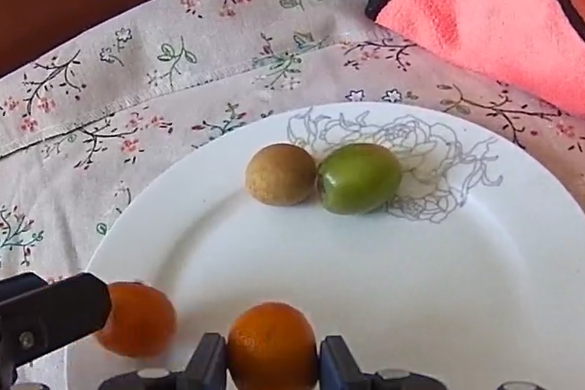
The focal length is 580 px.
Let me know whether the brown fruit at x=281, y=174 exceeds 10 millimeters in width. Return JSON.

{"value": true}

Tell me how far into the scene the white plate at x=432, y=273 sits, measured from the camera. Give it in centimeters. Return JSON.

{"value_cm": 21.2}

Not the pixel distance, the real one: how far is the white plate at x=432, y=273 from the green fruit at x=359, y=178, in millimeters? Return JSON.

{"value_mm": 46}

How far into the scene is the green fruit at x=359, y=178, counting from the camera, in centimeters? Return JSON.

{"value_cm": 22.3}

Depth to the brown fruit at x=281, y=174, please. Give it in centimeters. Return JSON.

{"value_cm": 23.3}

